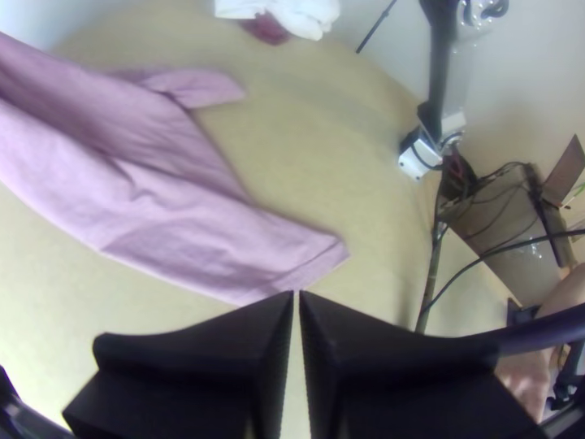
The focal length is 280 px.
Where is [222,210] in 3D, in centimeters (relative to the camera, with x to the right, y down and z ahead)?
(-7.6, -0.9, 29.9)

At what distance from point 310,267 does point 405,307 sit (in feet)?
0.483

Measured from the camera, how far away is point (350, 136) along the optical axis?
44.2 cm

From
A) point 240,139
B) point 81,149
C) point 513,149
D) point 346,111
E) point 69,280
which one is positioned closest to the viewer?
point 69,280

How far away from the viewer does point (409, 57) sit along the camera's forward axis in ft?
3.708

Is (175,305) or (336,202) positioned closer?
(175,305)

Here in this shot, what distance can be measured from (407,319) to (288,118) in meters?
0.333

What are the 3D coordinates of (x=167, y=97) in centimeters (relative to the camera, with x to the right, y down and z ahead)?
(-17.4, -17.0, 33.9)

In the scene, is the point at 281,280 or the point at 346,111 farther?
the point at 346,111

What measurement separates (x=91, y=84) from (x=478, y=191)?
1.056 m

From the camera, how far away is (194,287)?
25.6 centimetres

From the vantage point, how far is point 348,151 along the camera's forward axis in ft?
1.383

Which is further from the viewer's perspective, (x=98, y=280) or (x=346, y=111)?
(x=346, y=111)

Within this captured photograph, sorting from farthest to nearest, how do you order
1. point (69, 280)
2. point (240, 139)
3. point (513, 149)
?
point (513, 149) → point (240, 139) → point (69, 280)

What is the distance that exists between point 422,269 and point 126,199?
0.400 meters

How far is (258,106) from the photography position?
39.3 cm

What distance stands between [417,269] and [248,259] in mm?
245

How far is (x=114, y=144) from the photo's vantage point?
0.922ft

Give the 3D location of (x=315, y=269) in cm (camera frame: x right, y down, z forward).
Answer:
(2.6, 5.7, 31.4)

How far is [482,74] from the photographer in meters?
1.079

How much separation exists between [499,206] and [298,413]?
0.817m

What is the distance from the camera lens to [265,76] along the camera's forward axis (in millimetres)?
432

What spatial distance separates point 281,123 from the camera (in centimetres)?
39.4
